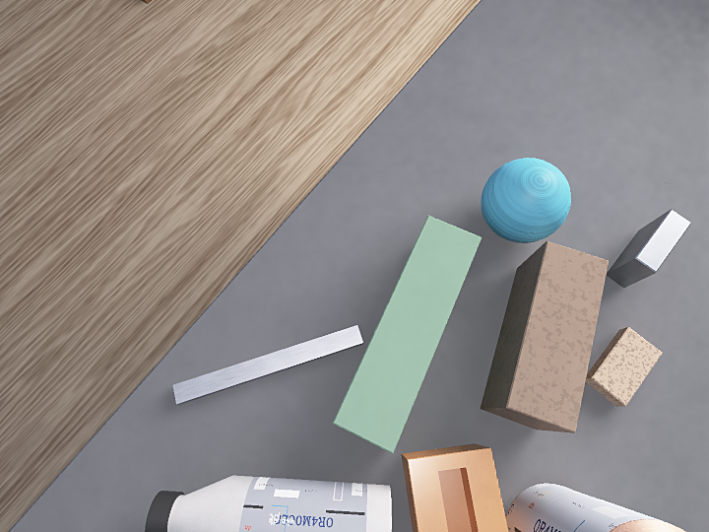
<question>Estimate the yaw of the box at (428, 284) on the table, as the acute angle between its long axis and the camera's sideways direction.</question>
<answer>Approximately 65 degrees</answer>
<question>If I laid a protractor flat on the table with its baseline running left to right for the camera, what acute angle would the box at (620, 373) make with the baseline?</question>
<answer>Approximately 48 degrees</answer>
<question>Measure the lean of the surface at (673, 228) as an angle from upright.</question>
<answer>Approximately 90 degrees</answer>
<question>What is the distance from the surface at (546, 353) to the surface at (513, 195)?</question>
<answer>Approximately 11 centimeters</answer>
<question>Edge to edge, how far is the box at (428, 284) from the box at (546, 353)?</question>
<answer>Approximately 4 centimeters</answer>
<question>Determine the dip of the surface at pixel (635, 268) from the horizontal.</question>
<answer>Approximately 90 degrees</answer>
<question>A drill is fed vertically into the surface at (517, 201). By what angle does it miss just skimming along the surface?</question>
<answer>Approximately 51 degrees</answer>
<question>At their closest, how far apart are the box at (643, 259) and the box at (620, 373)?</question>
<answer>Approximately 4 centimeters</answer>
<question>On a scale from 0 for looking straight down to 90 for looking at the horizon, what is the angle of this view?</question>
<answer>Approximately 19 degrees</answer>
